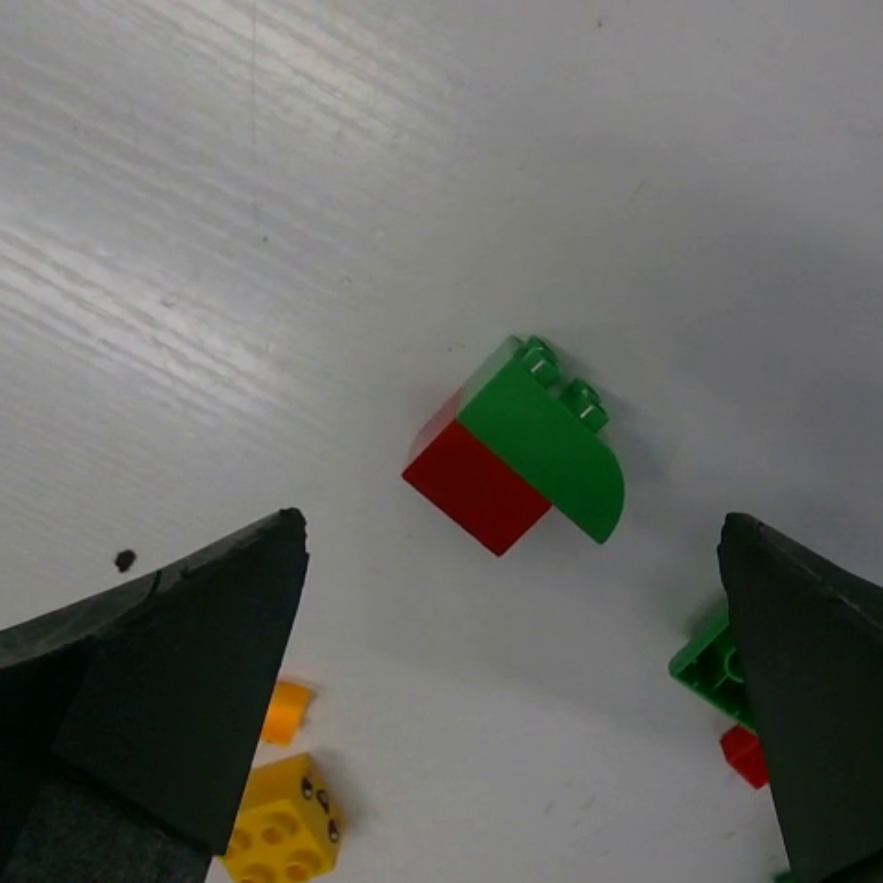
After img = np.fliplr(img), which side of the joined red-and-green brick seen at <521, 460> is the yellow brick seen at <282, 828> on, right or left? Right
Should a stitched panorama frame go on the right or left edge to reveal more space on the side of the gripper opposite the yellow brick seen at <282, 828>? Right
